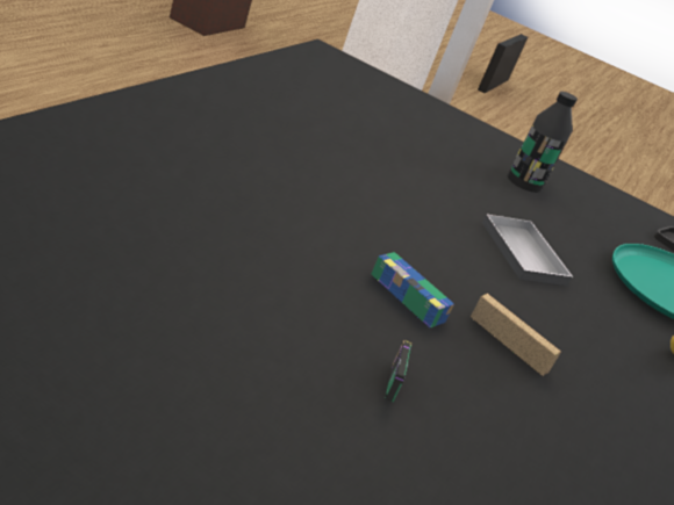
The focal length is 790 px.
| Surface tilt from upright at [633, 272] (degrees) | 89 |
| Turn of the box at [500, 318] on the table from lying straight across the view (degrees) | 46 |
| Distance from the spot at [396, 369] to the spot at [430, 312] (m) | 0.139 |
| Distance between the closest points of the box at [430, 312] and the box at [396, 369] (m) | 0.092 |
